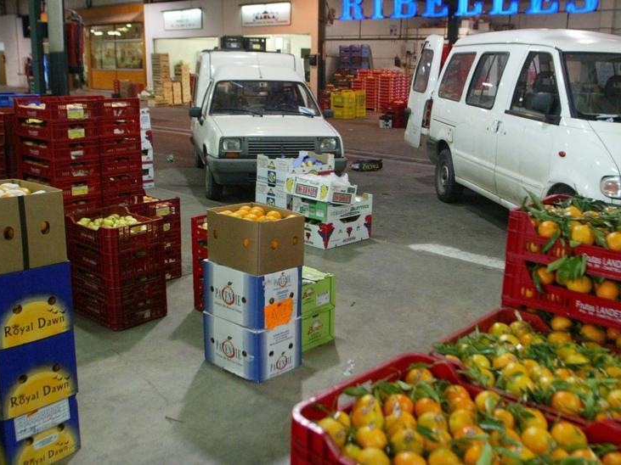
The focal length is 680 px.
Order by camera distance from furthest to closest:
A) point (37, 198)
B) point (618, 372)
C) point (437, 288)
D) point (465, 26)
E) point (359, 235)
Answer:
point (465, 26) > point (359, 235) > point (437, 288) > point (37, 198) > point (618, 372)

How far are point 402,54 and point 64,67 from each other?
72.3 ft

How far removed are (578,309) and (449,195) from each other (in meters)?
6.68

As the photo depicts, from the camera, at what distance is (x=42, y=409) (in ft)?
11.0

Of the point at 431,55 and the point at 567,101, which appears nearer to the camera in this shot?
the point at 567,101

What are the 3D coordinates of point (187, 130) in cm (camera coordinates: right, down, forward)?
(-337, -281, 1875)

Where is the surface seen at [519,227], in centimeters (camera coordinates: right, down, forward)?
(93, -2, 303)

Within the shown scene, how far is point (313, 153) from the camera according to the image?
28.3 feet

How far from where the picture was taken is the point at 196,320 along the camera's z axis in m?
5.33

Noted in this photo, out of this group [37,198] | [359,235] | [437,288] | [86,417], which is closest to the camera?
[37,198]

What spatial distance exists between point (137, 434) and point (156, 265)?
1753mm

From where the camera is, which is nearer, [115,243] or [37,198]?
[37,198]

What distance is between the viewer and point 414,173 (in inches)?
482

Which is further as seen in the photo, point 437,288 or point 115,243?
point 437,288

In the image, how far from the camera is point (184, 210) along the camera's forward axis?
29.5 ft

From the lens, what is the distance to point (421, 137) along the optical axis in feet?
33.8

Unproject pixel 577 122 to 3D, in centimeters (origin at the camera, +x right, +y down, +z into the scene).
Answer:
(254, -105, 645)

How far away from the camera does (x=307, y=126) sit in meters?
9.47

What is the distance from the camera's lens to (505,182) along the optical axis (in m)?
7.53

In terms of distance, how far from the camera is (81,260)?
17.2 ft

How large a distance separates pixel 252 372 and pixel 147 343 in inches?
40.2

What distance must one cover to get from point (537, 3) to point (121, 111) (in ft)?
54.5

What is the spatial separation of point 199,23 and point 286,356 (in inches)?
1058
